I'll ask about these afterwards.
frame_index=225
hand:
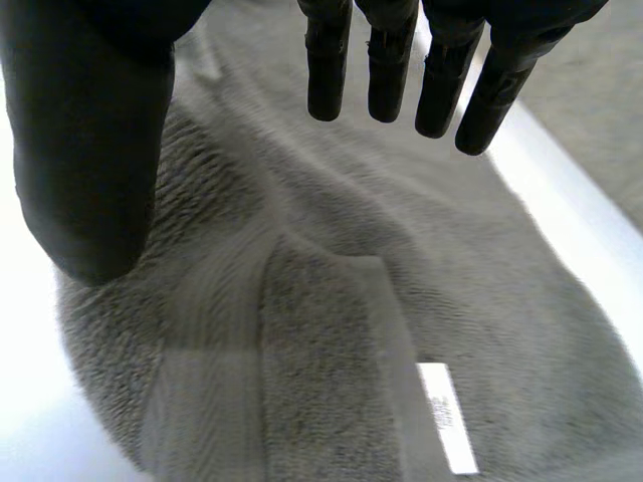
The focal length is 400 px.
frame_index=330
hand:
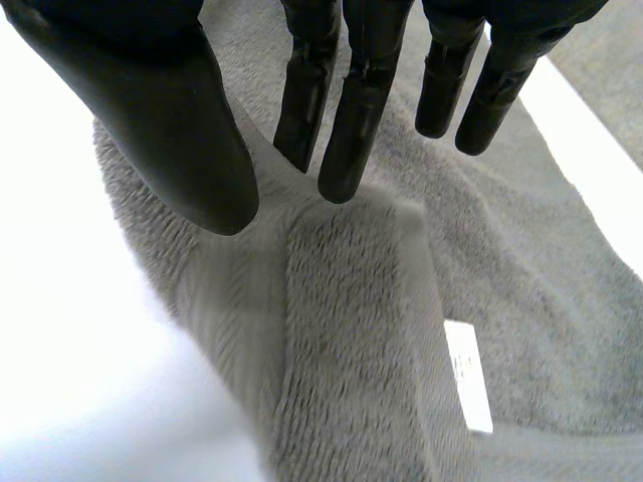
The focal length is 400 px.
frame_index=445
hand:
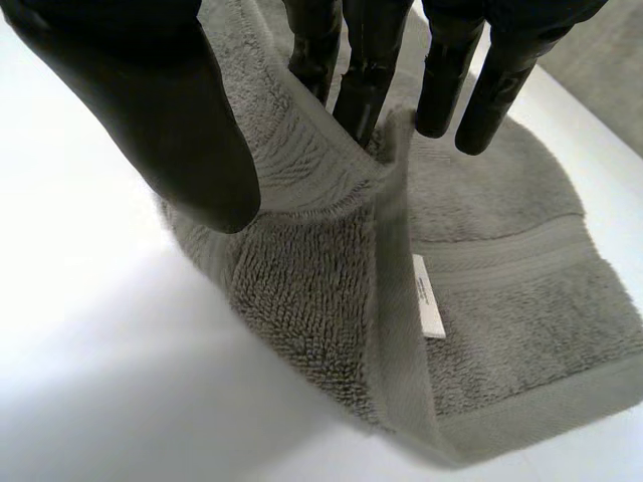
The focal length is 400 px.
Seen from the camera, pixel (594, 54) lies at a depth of 23.0 inches.
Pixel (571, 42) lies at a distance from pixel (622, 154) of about 7.9 inches.
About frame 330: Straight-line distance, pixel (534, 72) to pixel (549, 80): 1.1 inches.
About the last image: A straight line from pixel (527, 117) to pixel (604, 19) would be 8.2 inches long.
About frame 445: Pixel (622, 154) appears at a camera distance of 21.2 inches.
